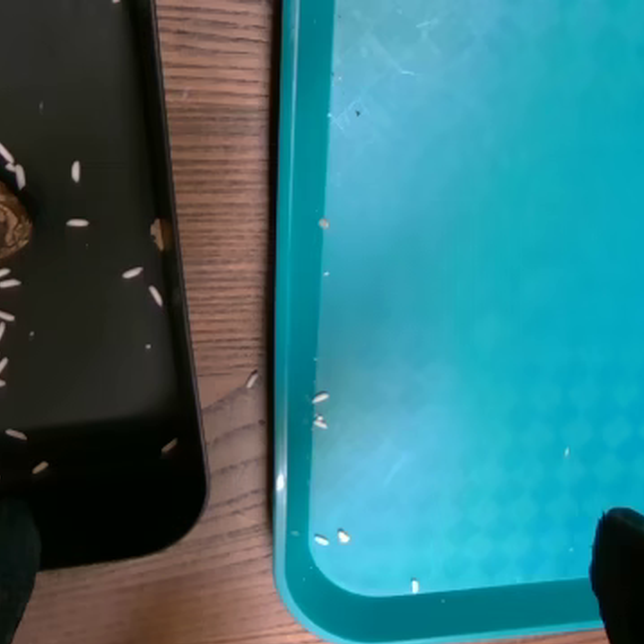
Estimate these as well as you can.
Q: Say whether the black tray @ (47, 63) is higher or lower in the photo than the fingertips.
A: In the photo, the black tray @ (47, 63) appears higher than the fingertips.
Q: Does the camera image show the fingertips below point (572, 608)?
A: No.
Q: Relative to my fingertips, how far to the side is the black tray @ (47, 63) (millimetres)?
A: 77 millimetres left.
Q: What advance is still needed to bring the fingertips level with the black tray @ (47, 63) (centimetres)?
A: 11.1 centimetres more.
